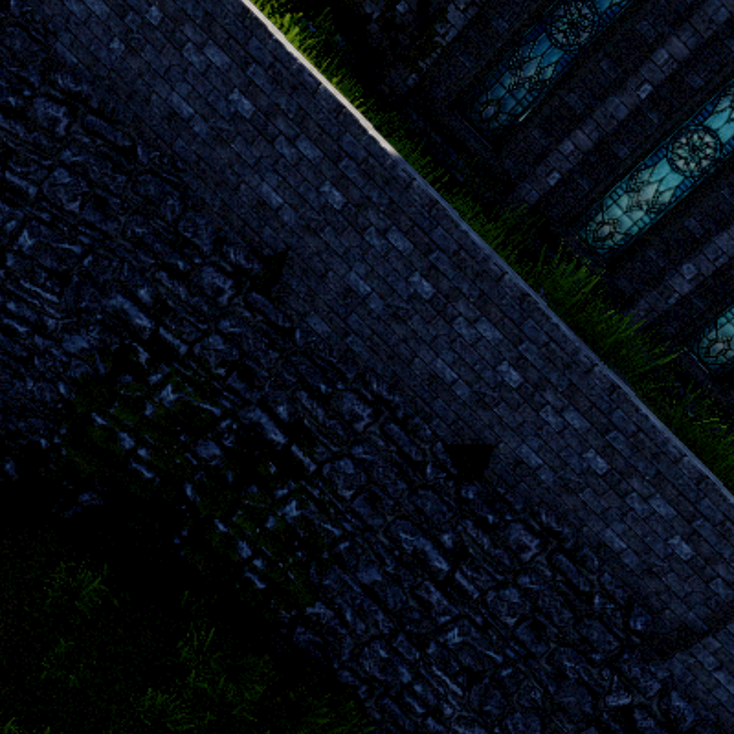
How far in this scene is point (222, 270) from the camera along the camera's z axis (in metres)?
7.40

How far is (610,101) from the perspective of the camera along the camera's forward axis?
9341 mm

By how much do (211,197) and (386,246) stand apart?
7.46ft

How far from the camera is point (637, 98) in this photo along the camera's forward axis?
30.3 ft

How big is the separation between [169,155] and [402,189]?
2.95 meters

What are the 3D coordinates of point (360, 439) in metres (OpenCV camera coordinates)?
(-0.07, 0.90, 7.63)

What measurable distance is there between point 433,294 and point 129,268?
12.7 ft

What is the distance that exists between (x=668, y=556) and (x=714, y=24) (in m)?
8.01

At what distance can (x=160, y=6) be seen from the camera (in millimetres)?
6616

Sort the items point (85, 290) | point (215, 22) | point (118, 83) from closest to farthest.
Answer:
point (215, 22)
point (118, 83)
point (85, 290)

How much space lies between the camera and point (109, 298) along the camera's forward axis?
7611 mm

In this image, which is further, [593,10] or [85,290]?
[593,10]

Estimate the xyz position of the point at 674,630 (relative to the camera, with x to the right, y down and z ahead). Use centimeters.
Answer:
(393, 333, 758)

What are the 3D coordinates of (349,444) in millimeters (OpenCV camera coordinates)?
(-213, 981, 7696)

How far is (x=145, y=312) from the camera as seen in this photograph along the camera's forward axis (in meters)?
7.64

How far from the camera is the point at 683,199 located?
9901 millimetres

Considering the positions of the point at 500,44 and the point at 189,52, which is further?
the point at 500,44

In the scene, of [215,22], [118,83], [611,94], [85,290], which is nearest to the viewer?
[215,22]

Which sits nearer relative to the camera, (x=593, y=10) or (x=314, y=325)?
(x=314, y=325)

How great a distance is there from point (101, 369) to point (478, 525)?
528 centimetres

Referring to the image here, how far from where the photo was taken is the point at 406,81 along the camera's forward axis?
10.0 m

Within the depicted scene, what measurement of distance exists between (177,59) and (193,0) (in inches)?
26.2

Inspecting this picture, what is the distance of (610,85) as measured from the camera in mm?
9455
